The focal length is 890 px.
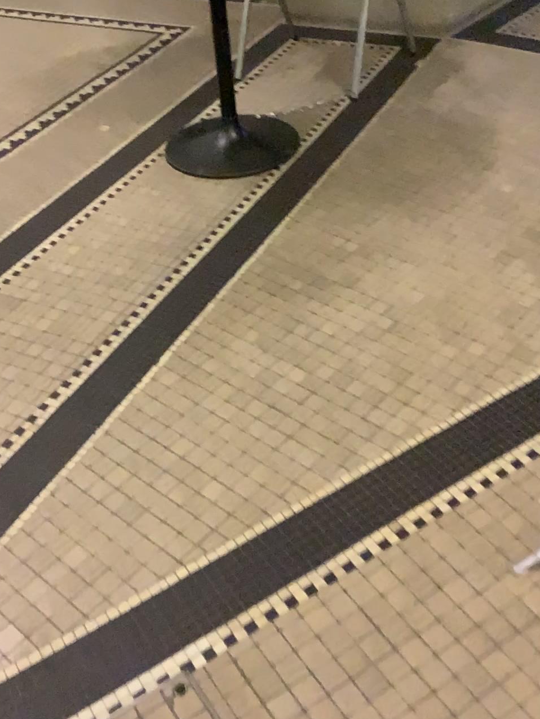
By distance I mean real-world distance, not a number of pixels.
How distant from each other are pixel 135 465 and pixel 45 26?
2817 millimetres

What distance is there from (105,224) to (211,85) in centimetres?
95

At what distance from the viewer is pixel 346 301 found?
2.14 m

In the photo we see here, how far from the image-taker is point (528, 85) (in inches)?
119

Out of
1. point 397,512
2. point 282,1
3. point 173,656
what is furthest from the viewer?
point 282,1

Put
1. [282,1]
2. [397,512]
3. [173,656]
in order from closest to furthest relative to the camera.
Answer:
[173,656] < [397,512] < [282,1]

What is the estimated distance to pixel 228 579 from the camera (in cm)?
155

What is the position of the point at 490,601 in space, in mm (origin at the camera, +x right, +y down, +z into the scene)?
(358, 392, 1482)

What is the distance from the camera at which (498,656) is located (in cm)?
141

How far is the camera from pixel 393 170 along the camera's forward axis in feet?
8.66

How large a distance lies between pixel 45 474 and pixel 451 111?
73.7 inches

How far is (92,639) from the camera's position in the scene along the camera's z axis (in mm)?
1471

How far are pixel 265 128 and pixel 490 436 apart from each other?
4.93ft

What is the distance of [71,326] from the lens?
2.14 meters

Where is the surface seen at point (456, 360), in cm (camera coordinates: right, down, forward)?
(40, 0, 195)

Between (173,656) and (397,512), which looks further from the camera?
(397,512)

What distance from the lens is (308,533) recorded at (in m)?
1.61

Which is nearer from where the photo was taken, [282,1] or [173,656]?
[173,656]

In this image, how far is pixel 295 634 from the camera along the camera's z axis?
4.78ft

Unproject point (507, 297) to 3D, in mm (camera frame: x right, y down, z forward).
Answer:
(557, -148, 2111)

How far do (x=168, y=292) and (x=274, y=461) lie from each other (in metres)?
0.65

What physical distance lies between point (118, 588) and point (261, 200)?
1.34m
